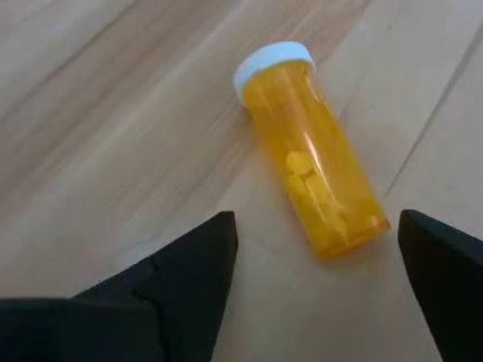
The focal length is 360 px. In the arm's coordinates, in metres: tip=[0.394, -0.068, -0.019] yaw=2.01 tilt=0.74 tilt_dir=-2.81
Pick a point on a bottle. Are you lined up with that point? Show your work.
Bottle: pixel (328, 188)
Going straight down, the gripper lands at: (315, 227)
Error right in the image ≈ 0.002 m
Error up in the image ≈ 0.008 m
Image right, in the arm's axes = (cos(yaw), sin(yaw)) = (cos(2.01), sin(2.01)) = (-0.425, 0.905)
Image up, in the arm's axes = (-sin(yaw), cos(yaw)) = (-0.905, -0.425)
Move = error right * image right + error up * image up = 0.002 * (-0.425, 0.905) + 0.008 * (-0.905, -0.425) = (-0.008, -0.002) m
New position = tip + move = (0.394, -0.068) + (-0.008, -0.002) = (0.386, -0.070) m
Length of the move = sqrt((-0.008)^2 + (-0.002)^2) = 0.008 m
Lined up (within 0.02 m)? 0.008 < 0.02, so yes
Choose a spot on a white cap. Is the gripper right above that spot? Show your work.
White cap: pixel (282, 51)
Going straight down, the gripper lands at: (315, 227)
Error right in the image ≈ -0.012 m
Error up in the image ≈ 0.047 m
Image right, in the arm's axes = (cos(yaw), sin(yaw)) = (cos(2.01), sin(2.01)) = (-0.425, 0.905)
Image up, in the arm's axes = (-sin(yaw), cos(yaw)) = (-0.905, -0.425)
Move = error right * image right + error up * image up = -0.012 * (-0.425, 0.905) + 0.047 * (-0.905, -0.425) = (-0.037, -0.031) m
New position = tip + move = (0.394, -0.068) + (-0.037, -0.031) = (0.357, -0.099) m
Length of the move = sqrt((-0.037)^2 + (-0.031)^2) = 0.048 m
Lined up (within 0.02 m)? 0.048 >= 0.02, so no
